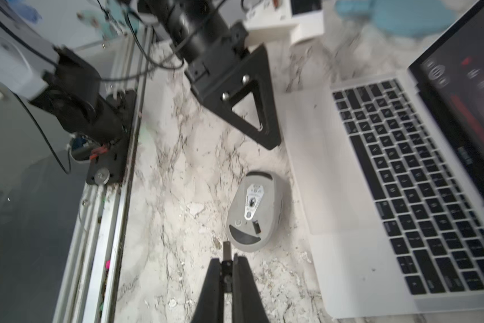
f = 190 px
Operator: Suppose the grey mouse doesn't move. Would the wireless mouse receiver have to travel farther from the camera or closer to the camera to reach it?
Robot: farther
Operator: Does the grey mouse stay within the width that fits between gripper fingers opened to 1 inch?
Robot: No.
